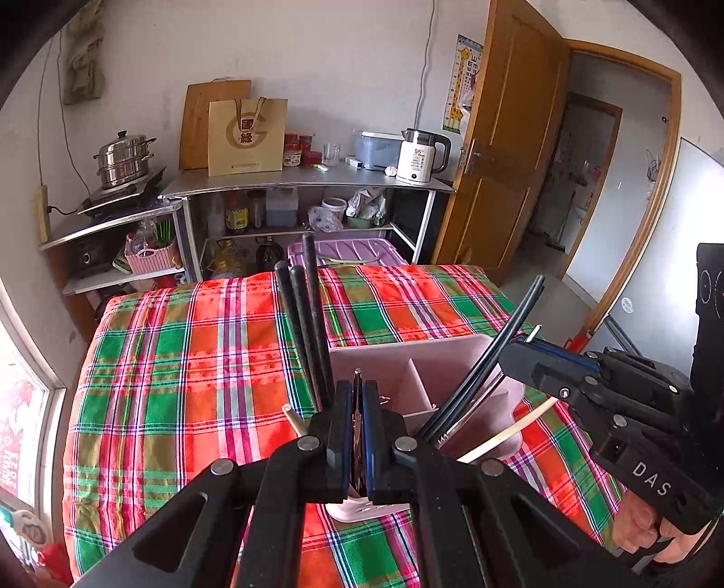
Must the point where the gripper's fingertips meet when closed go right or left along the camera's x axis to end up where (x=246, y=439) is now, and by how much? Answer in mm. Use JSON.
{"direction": "left", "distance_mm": 115}

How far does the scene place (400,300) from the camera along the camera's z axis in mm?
464

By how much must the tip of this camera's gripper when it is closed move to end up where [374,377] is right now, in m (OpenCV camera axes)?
(0.012, 0.012, 0.077)

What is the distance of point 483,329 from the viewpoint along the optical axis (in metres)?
0.438

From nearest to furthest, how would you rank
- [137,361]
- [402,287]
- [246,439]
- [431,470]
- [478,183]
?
[431,470] < [246,439] < [137,361] < [402,287] < [478,183]

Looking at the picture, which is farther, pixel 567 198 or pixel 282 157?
pixel 567 198

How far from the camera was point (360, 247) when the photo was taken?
136.7 cm

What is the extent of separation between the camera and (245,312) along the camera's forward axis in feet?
1.269

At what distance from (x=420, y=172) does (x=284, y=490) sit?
117.2 cm

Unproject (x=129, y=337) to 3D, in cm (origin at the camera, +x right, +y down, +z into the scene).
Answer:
(-34.2, 3.1, 30.9)

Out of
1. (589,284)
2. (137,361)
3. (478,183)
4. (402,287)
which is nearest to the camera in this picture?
(137,361)

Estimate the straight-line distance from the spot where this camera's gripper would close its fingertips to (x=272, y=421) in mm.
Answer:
185

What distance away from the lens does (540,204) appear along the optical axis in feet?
8.649

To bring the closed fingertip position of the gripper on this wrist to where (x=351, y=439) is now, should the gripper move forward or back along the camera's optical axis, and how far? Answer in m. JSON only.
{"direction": "back", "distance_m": 0.047}

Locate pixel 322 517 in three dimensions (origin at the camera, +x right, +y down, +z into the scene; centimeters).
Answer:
(-3.3, 18.3, 20.5)

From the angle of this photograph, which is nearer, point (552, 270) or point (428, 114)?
point (428, 114)

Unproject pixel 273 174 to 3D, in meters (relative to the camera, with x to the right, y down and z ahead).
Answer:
(-0.337, -0.561, 0.963)

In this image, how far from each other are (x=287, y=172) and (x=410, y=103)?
2.677 ft

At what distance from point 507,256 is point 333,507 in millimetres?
1931

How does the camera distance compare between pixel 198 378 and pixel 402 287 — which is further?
pixel 402 287

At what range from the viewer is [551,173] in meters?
2.409

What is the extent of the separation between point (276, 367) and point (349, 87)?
1383 millimetres

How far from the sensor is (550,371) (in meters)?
0.104

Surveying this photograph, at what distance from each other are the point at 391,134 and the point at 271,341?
3.786 ft

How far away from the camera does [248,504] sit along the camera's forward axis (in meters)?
0.062

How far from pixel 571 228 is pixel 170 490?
4325 millimetres

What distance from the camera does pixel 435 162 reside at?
103.0cm
